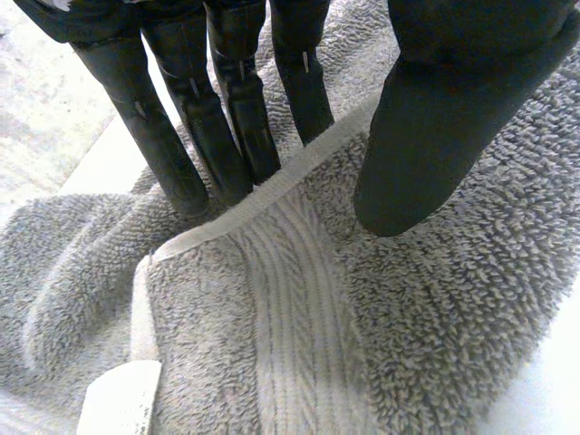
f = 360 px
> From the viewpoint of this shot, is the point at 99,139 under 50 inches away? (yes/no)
yes
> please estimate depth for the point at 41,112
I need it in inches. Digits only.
20.1
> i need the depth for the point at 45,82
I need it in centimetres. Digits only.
51.5
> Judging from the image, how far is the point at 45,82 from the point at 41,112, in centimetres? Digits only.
4.6
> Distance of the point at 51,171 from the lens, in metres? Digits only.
0.518
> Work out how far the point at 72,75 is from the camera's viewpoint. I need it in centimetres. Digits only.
54.2
